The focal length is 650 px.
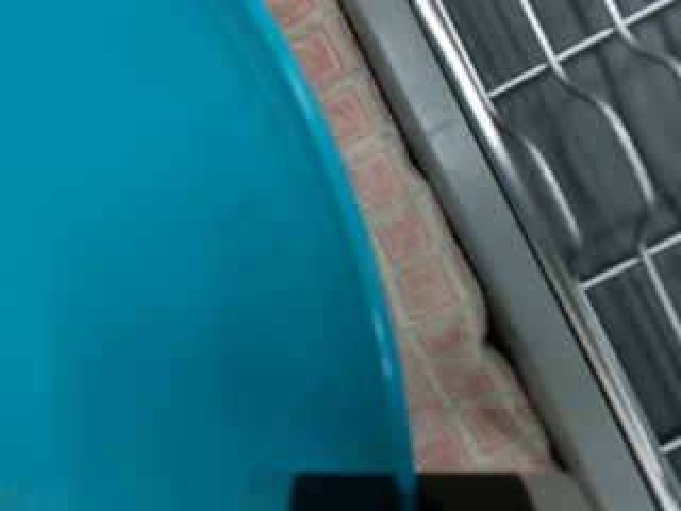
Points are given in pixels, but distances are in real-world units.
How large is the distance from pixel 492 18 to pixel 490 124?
10.6 cm

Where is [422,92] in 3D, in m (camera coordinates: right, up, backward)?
(0.022, 0.051, -0.204)

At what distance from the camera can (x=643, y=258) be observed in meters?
0.30

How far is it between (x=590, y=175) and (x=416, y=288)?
11.9 cm

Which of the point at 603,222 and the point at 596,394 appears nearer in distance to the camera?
the point at 596,394

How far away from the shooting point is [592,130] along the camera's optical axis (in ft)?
0.96

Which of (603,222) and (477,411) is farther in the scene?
(603,222)

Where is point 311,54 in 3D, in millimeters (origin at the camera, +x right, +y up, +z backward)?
(-13, 66, -215)

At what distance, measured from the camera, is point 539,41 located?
286 millimetres

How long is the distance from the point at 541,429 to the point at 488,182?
0.10m

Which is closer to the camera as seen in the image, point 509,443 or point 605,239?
point 509,443

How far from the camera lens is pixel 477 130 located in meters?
0.20

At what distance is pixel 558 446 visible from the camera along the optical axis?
0.24 metres

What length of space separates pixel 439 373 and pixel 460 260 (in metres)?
0.05

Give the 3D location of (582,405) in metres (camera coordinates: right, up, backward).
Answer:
(0.075, -0.050, -0.214)

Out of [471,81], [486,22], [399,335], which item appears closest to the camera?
[471,81]

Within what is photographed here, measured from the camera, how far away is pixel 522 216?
0.675 ft

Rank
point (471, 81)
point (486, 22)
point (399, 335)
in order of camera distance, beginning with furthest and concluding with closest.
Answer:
1. point (486, 22)
2. point (399, 335)
3. point (471, 81)

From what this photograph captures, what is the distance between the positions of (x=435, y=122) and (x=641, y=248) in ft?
0.47

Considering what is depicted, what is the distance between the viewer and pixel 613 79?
0.949 feet

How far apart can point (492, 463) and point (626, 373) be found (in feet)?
0.33

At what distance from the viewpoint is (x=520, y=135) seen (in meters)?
0.29

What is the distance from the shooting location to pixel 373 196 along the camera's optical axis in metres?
0.22
